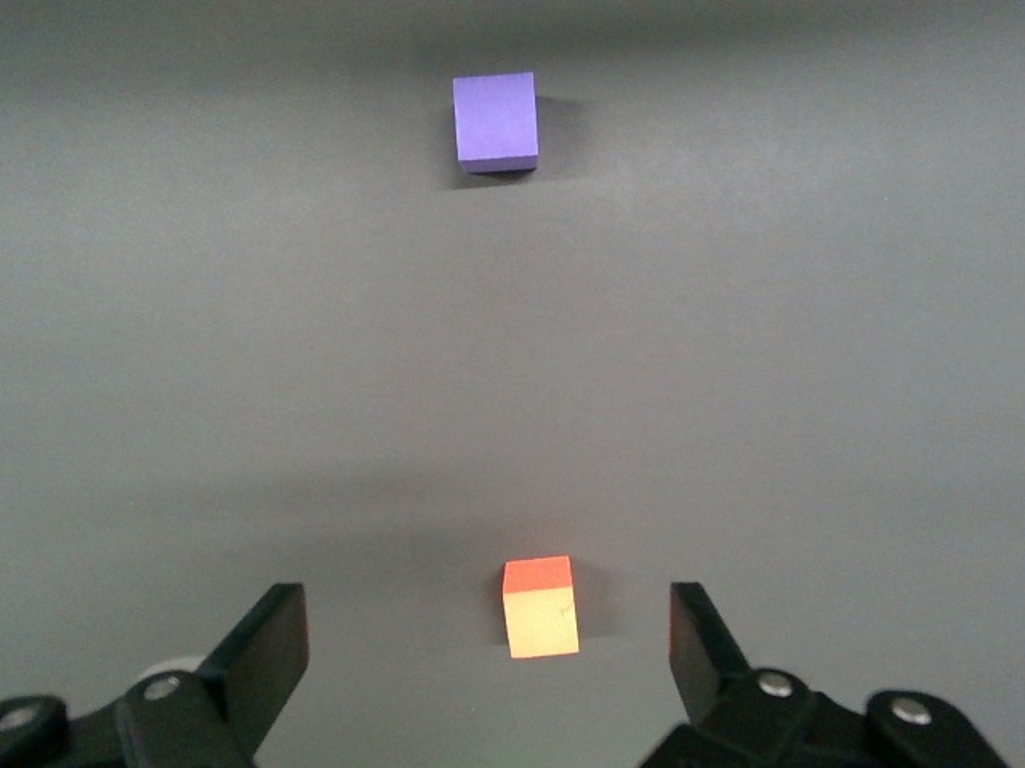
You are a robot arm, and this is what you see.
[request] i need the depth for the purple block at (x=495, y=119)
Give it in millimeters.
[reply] 467 mm
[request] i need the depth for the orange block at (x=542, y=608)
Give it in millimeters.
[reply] 531 mm
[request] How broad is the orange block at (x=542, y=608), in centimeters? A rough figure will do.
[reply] 6 cm
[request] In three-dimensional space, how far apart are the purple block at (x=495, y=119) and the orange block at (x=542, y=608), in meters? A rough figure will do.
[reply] 0.40 m
